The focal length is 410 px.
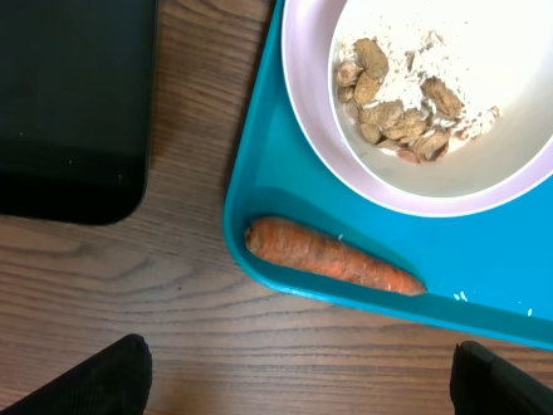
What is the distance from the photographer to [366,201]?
0.827 feet

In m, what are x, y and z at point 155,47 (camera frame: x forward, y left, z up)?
(0.217, 0.062, 0.083)

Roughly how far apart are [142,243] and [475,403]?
0.706 feet

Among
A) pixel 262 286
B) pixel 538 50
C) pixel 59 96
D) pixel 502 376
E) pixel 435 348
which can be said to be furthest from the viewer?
pixel 435 348

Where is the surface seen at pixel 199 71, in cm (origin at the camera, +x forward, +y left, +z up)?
(22.6, 4.2, 7.4)

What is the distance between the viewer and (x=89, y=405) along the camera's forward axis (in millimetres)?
71

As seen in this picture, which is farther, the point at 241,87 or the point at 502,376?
the point at 241,87

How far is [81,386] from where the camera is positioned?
0.069 meters

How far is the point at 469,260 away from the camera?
10.55 inches

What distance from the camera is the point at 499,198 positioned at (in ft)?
0.759

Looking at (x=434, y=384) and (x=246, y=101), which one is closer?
(x=246, y=101)

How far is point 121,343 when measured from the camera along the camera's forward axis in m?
0.087

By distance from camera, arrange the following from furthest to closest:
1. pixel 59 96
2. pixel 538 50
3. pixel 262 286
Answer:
pixel 262 286
pixel 59 96
pixel 538 50

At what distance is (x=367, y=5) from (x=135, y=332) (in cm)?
24.1

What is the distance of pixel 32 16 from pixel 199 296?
7.05 inches

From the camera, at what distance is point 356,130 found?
219 millimetres

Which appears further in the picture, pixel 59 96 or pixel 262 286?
pixel 262 286

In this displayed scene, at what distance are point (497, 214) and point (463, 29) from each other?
0.121 meters

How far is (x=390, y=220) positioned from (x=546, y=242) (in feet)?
0.371

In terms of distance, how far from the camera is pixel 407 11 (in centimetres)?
19.8

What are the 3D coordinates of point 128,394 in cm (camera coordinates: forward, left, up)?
(8.6, 3.0, -3.9)

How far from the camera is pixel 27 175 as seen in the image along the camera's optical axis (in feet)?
0.777

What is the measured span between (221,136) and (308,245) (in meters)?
0.080
